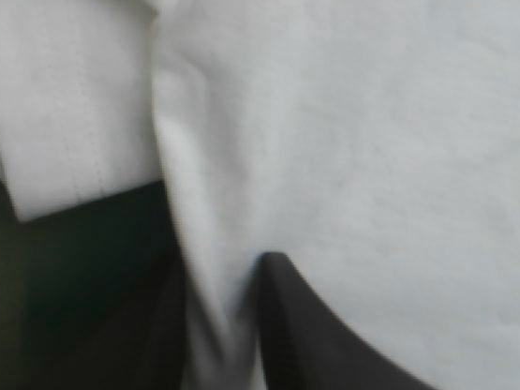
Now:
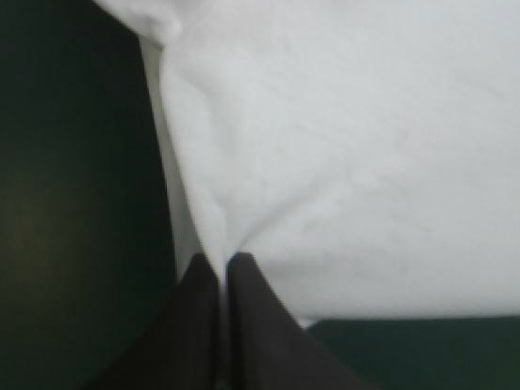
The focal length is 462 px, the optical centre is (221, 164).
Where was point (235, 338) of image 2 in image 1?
on the gripper
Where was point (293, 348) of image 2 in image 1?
on the gripper
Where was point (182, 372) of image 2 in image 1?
on the gripper
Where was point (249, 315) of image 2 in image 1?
on the gripper
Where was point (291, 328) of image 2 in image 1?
on the gripper
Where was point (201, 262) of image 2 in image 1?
on the gripper
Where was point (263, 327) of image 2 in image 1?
on the gripper
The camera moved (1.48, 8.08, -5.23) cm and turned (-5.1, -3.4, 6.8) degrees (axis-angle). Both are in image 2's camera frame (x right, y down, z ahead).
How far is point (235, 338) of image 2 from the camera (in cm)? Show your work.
Match in image 1: it moves with the camera, so can't triangulate
Estimated depth ≈ 9.2 cm
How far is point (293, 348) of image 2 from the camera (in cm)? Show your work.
Match in image 1: it moves with the camera, so can't triangulate
Estimated depth ≈ 7.5 cm
